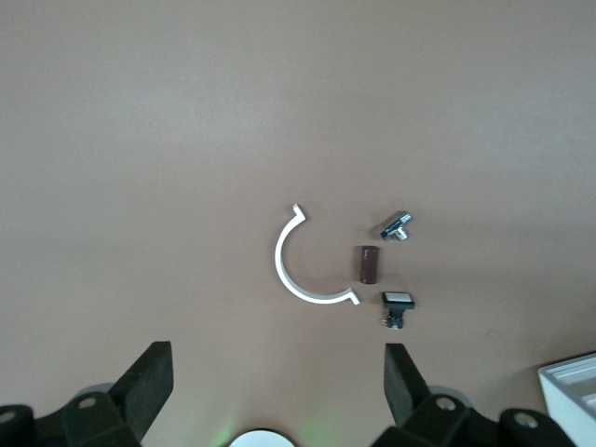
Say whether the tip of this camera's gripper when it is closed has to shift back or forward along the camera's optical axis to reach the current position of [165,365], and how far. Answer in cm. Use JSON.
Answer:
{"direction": "back", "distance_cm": 2.1}

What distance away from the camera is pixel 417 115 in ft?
1.892

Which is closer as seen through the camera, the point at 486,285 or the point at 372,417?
the point at 486,285

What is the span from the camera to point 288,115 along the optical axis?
23.03 inches

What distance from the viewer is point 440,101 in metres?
0.571

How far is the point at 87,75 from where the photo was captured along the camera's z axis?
1.924 ft

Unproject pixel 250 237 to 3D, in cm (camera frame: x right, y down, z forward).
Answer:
(-8.7, 1.8, 62.6)

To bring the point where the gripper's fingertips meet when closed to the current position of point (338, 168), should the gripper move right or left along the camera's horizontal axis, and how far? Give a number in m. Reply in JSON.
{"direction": "right", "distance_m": 0.072}

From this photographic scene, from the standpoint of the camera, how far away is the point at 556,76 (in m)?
0.558

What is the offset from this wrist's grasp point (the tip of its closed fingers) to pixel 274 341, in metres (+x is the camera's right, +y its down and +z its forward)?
(-0.039, 0.147, 0.497)

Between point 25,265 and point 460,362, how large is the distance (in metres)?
0.814

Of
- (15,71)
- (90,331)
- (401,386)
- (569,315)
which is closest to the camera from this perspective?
(401,386)

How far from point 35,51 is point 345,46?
0.502 meters

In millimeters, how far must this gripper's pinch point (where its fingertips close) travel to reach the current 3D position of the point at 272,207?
462

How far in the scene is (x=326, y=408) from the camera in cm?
68.3

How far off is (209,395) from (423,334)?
41.7 cm

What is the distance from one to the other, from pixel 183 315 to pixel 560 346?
0.681m

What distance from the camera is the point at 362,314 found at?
64.4 cm

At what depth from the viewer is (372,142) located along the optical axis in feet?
1.929

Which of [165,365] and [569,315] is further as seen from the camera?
[569,315]

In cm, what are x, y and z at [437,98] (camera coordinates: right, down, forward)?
(21.7, -20.6, 57.1)

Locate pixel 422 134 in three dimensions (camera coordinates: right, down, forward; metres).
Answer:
(0.196, -0.150, 0.582)

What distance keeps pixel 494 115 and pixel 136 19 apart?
59.1cm

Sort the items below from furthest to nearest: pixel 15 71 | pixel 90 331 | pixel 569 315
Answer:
pixel 90 331
pixel 569 315
pixel 15 71

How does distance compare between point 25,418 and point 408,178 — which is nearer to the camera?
point 25,418

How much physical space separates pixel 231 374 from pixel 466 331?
17.25 inches

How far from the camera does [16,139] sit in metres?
0.611
